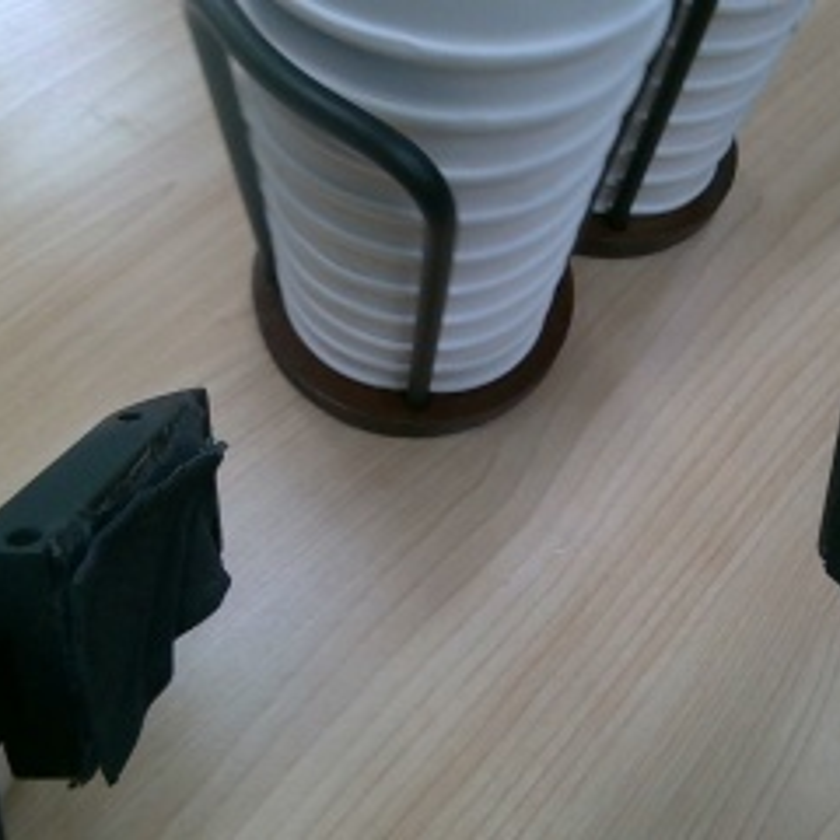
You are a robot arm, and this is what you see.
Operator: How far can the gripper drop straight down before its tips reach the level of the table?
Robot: 11.7 cm.
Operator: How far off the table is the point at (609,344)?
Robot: 0.0 cm.
